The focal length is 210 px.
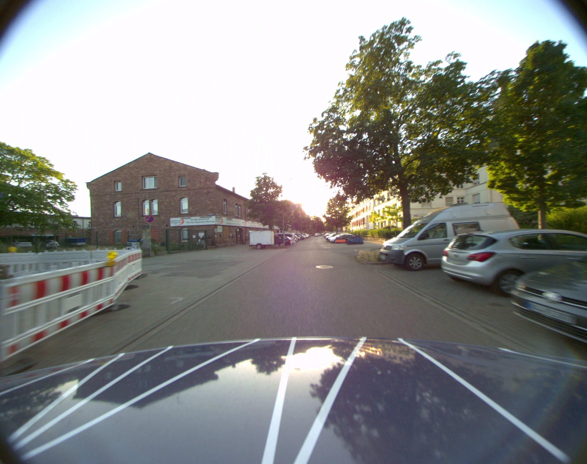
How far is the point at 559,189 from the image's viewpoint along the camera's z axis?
31.5 ft

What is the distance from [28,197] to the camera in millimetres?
26734

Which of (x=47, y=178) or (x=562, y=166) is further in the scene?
(x=47, y=178)

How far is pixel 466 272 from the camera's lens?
190 inches

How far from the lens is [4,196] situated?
28715 mm

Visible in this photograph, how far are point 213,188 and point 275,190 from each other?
7451 mm

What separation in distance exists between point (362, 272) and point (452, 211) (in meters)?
4.13

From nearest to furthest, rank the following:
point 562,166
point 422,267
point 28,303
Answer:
1. point 28,303
2. point 422,267
3. point 562,166

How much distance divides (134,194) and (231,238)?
13290 mm

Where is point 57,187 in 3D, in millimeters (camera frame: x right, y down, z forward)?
(-39480, -7825, 34340)

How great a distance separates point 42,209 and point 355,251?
4537 cm

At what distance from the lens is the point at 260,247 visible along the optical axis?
912 inches

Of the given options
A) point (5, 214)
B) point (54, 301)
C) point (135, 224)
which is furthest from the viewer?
point (5, 214)

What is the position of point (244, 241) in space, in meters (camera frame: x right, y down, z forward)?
(-8.21, 1.17, 33.54)

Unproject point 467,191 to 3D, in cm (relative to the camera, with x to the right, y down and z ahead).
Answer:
(2872, -711, 3429)

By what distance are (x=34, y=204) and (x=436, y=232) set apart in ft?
145

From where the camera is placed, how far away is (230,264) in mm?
12202

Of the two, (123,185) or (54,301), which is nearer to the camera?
(54,301)

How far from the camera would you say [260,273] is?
9.37 m

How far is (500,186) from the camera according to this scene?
11.6 metres

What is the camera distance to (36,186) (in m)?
31.9

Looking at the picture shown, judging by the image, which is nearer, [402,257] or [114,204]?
[402,257]

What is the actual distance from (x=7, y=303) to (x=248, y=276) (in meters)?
6.41
